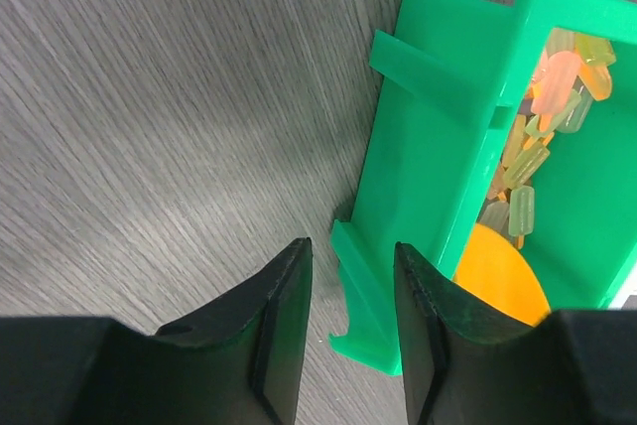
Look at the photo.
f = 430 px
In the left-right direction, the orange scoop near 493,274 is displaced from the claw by 7.1 cm right.
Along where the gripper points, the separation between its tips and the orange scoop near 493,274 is 2.6 cm.
